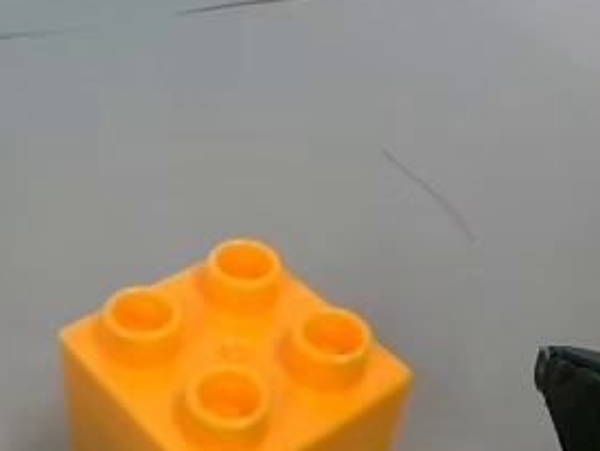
Depth reading at the yellow-orange cube at pixel (226, 434)? Report lengths in cm. Round it. Answer: 9
Of the two, the spot at pixel (180, 40) and the spot at pixel (301, 309), which one is farther back? Answer: spot at pixel (180, 40)
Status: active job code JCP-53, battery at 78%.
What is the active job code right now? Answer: The active job code is JCP-53.
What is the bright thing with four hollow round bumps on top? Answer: It is an orange plastic toy building brick.
What's the distance to the spot at pixel (447, 1) from the camera position? Report lengths in cm. Round it. Answer: 27
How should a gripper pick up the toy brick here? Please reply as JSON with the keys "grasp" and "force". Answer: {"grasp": "close the jaws on two opposite flat sides", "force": "gentle but firm, as it looks like rigid plastic"}
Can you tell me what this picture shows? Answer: An orange toy building block with four round studs sits on a plain grey surface with a few dark marks, and part of a dark object shows at the right edge.
The spot at pixel (226, 215) or the spot at pixel (134, 432), farther from camera? Answer: spot at pixel (226, 215)
